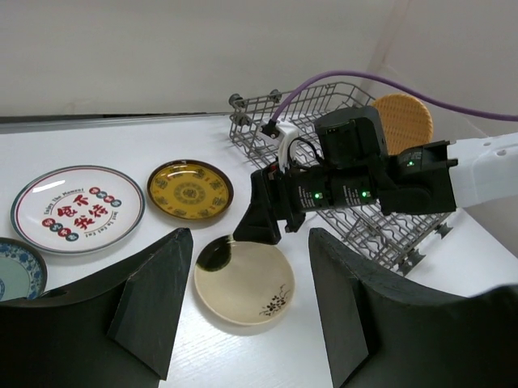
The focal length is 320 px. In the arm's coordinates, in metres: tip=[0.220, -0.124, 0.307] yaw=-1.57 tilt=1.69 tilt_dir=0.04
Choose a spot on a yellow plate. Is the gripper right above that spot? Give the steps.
Yellow plate: at (188, 189)
Spot straight below the gripper: below the image
Gap right in the image ≈ -0.058 m
Gap up in the image ≈ 0.330 m
Image right, in the arm's axes = (cos(yaw), sin(yaw)) = (cos(-1.57), sin(-1.57)) = (0.001, -1.000)
Image up, in the arm's axes = (-sin(yaw), cos(yaw)) = (1.000, 0.001)
Move = gap right * image right + gap up * image up = -0.058 * (0.001, -1.000) + 0.330 * (1.000, 0.001) = (0.330, 0.058) m
New position = tip + move = (0.220, -0.124) + (0.330, 0.058) = (0.550, -0.066) m
Distance to move = sqrt(0.330^2 + 0.058^2) = 0.335 m
Lined up (within 0.02 m)? 0.335 >= 0.02, so no
